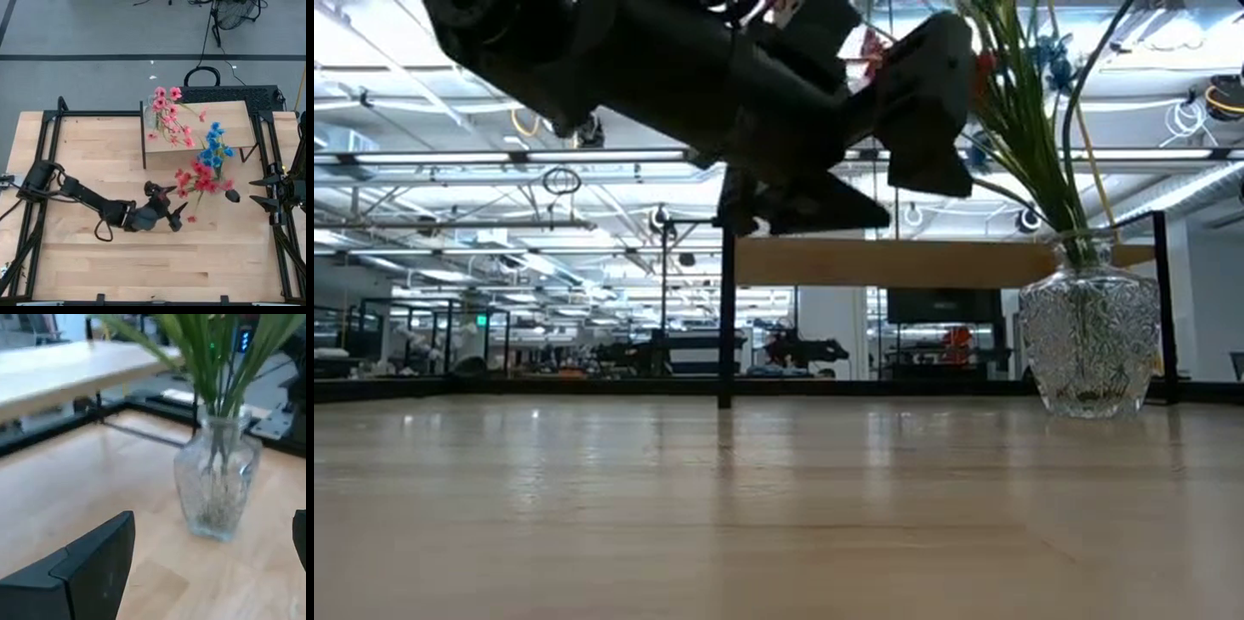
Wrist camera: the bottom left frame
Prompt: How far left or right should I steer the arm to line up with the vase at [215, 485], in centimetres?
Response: 1.4cm right

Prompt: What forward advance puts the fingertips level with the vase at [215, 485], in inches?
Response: roughly 4.5in

